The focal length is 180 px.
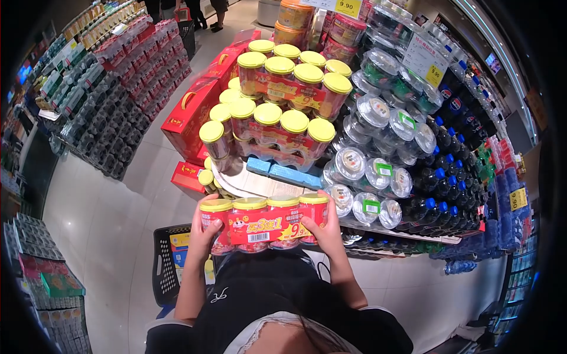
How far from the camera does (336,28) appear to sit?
1.022 ft

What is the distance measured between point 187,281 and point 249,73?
0.477m

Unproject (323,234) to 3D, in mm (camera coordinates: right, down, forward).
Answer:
(94, 115, 332)

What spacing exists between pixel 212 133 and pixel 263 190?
25.9cm

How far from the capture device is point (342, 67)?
35.7 cm

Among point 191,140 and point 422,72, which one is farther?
point 191,140

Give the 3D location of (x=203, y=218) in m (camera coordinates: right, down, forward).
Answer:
(-0.136, 0.081, 0.319)

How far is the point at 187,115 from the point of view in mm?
667

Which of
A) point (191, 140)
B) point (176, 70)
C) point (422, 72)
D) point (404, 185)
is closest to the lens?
point (422, 72)

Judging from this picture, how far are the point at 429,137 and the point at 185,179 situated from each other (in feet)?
3.232

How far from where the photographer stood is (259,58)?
1.137 feet

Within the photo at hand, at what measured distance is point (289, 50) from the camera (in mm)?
363

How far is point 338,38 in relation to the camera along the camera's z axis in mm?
331

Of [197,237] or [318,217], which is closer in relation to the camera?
[197,237]

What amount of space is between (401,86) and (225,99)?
0.488 meters

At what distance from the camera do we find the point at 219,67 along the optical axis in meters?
0.788

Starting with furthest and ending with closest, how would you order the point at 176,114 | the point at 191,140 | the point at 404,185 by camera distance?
the point at 191,140
the point at 176,114
the point at 404,185

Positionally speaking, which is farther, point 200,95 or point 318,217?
point 200,95

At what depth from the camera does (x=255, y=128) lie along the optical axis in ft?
1.438

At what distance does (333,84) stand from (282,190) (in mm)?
379

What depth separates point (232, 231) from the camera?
321 millimetres

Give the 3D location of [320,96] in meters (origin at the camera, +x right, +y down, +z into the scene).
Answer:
(0.099, -0.173, 0.362)

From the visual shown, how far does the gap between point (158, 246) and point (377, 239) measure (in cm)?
118.1
